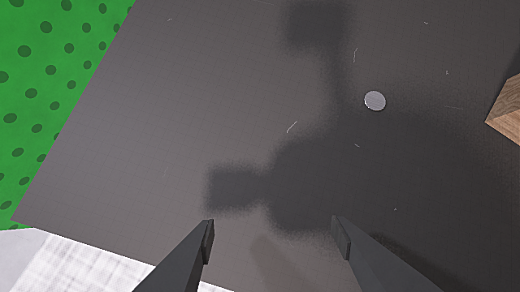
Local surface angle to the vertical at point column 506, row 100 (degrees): 0 degrees
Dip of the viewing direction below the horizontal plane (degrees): 75 degrees
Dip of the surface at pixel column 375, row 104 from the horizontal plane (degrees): 0 degrees
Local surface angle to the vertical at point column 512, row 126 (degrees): 0 degrees
